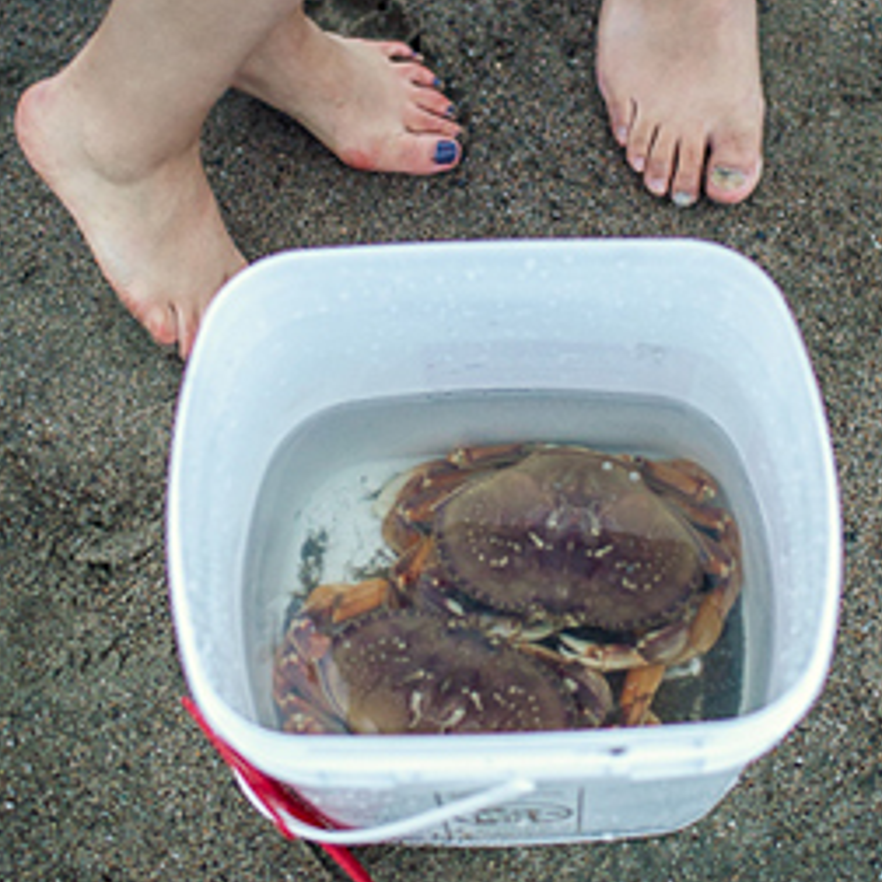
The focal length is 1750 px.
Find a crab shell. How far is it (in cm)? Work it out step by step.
Location: (565, 537)
Endpoints: (390, 516), (733, 561)
Size in pixels = sqrt((733 - 390)**2 + (561 - 516)**2) = 346 px
Actual size ~ 16.1 cm
Distance = focal length * actual size / size in pixels = 1750 * 16.1 / 346 = 81.4 cm
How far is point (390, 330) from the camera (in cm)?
80.8
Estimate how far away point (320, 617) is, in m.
0.81
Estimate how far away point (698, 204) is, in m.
0.91
